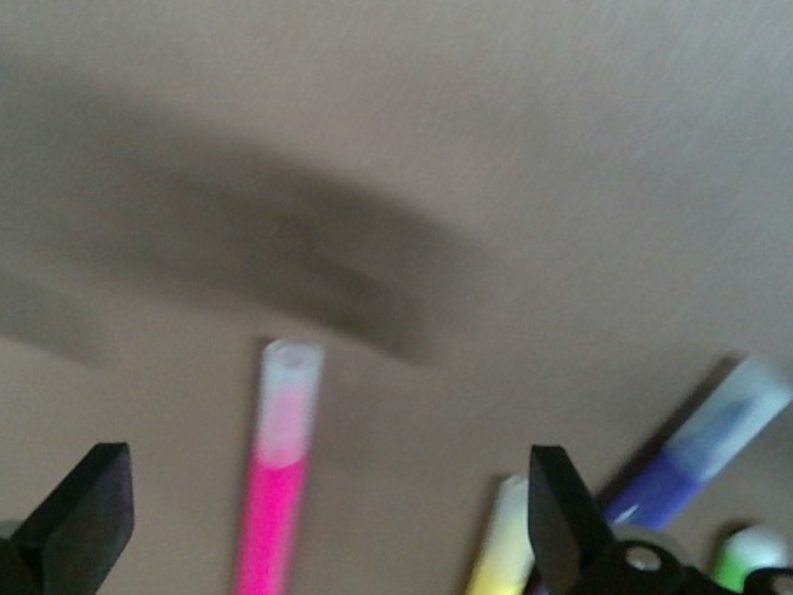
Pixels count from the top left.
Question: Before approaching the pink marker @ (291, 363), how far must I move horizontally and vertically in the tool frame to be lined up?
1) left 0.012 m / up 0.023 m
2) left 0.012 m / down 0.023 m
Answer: 1

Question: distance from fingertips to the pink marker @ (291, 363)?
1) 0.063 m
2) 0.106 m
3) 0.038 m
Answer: 3

